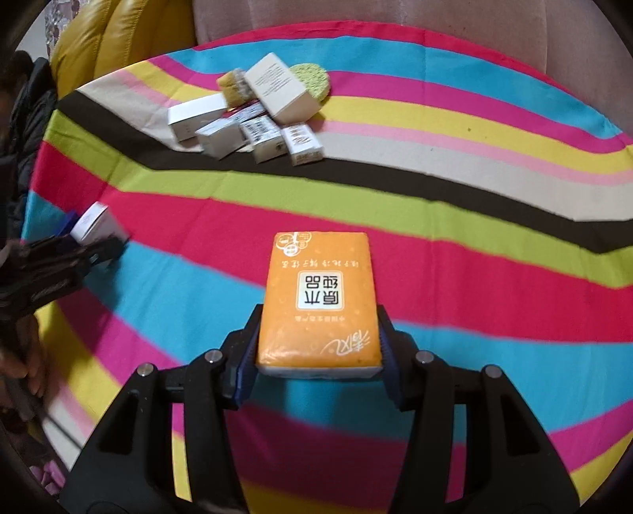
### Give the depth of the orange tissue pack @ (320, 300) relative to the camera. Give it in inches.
Depth: 4.2 in.

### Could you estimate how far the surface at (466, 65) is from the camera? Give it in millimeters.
Estimated at 227 mm.

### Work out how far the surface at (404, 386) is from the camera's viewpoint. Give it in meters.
Roughly 0.070 m from the viewpoint.

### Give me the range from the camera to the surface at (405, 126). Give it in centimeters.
That's 25.9 cm.

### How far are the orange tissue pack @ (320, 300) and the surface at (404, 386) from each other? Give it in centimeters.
Around 5.3 cm.

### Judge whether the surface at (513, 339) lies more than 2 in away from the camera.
yes

